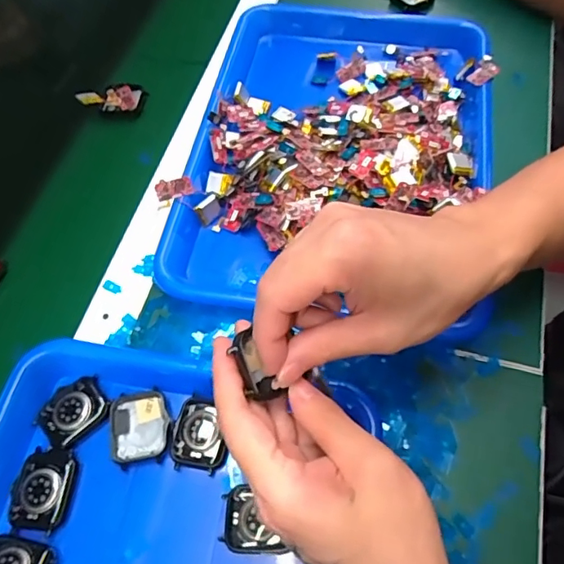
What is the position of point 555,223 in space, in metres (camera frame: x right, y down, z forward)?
(0.158, -0.034, 0.280)

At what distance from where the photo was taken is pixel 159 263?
0.38 meters

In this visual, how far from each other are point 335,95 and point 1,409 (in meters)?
0.38

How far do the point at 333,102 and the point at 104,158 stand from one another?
0.717 feet

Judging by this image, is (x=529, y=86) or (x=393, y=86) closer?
(x=393, y=86)

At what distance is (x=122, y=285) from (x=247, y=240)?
0.345 ft

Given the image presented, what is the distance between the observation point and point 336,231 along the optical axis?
0.22 metres

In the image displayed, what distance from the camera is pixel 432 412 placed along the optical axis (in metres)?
0.35

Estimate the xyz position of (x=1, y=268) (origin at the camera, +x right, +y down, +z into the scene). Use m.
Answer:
(-0.228, -0.012, 0.417)

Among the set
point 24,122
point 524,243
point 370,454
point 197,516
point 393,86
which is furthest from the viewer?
point 24,122

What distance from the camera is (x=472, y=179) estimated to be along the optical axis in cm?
40.0

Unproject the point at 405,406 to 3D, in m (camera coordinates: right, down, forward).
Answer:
(0.086, 0.086, 0.351)

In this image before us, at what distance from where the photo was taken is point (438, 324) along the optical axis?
0.24 m

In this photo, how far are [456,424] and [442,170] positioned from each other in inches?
7.97

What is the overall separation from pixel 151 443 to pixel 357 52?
388 mm

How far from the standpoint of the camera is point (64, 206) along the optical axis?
444 mm

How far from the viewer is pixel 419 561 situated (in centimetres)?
21.9

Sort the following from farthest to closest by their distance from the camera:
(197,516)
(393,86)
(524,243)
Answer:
(393,86)
(197,516)
(524,243)

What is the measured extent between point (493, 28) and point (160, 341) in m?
0.49

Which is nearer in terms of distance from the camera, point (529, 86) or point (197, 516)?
point (197, 516)

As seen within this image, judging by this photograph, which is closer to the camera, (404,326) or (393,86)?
(404,326)

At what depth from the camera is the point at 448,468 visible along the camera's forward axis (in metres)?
0.34

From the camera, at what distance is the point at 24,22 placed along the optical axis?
3.634 ft
